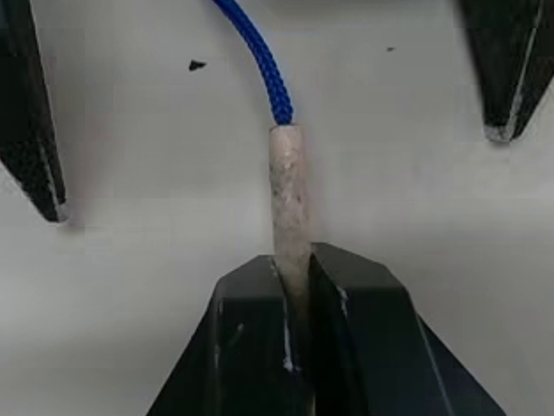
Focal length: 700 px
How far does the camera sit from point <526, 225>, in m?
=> 0.108
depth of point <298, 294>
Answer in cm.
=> 9.7
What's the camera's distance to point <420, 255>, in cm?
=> 10.5
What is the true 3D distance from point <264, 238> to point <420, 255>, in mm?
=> 23
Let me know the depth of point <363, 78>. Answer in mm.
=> 113
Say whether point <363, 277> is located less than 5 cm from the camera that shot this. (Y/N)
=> N
